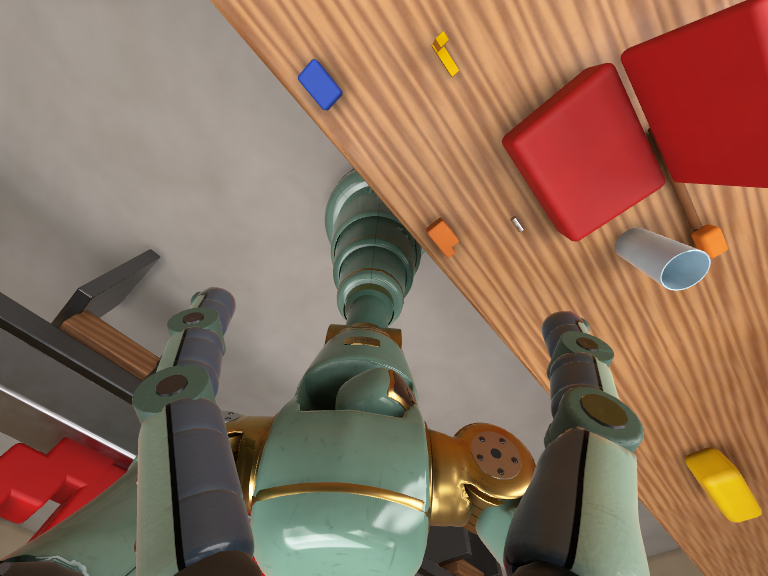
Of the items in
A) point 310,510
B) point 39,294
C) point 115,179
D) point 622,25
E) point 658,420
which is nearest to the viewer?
point 310,510

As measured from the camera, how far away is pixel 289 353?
74.29 inches

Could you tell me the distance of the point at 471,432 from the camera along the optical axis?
0.383m

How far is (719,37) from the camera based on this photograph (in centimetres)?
31.9

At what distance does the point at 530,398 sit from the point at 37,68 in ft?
9.429

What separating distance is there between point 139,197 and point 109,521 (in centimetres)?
170.2

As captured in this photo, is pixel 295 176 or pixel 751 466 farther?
pixel 295 176

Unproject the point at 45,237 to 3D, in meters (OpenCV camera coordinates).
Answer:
(-1.684, -0.251, 1.574)

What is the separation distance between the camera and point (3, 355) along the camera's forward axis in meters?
1.023

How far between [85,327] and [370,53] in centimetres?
150.2

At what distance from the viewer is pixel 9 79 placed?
4.127ft

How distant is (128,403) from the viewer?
121.4 centimetres

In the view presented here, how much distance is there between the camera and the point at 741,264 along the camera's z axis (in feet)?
2.088

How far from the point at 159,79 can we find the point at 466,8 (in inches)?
52.70

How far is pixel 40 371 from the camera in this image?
1.070 meters

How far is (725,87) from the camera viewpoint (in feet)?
1.135

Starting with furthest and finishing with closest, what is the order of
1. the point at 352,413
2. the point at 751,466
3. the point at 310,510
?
the point at 751,466 > the point at 352,413 > the point at 310,510

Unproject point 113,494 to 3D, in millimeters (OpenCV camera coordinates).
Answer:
(-186, 142, 217)

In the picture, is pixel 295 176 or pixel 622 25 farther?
pixel 295 176

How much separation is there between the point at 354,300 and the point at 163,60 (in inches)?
50.69

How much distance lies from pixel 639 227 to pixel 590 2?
0.383 meters

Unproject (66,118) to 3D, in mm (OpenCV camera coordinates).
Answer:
(-1323, -706, 1319)
